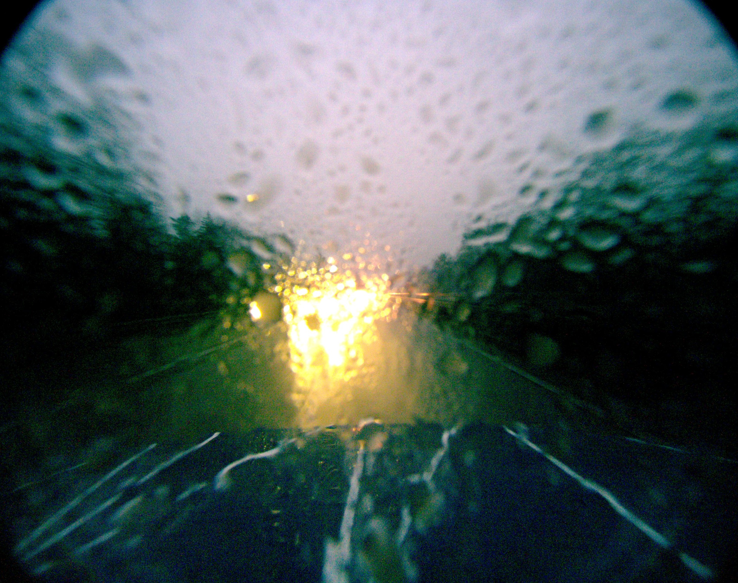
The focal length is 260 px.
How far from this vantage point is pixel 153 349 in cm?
871

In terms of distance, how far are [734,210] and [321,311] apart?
1505 inches

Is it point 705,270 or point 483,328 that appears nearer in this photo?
point 483,328

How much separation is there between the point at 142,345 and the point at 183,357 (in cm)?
373

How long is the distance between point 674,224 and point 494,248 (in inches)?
1718

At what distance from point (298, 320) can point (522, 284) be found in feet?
156

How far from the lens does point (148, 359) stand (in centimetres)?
729

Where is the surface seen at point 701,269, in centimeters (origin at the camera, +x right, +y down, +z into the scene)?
(2961, -220, 2319)

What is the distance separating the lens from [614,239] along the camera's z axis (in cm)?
3428

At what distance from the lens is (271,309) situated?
28.1m

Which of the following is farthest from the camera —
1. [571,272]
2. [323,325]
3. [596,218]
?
[571,272]

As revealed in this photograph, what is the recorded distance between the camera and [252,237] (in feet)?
142

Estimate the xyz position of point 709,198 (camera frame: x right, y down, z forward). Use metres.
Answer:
(29.61, -8.39, 22.62)

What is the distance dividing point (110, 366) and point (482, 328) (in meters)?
11.2

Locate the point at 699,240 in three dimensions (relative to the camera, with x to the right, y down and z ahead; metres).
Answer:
(33.20, -5.37, 26.13)

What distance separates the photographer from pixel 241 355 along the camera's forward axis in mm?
7485

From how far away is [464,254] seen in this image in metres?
70.1

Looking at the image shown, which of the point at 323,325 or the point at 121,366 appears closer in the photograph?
the point at 121,366

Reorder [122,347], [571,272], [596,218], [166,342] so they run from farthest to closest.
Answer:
[571,272] > [596,218] > [166,342] > [122,347]

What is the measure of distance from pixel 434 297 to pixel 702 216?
29.9 meters

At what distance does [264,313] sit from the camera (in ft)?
74.6

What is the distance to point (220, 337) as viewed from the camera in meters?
10.7
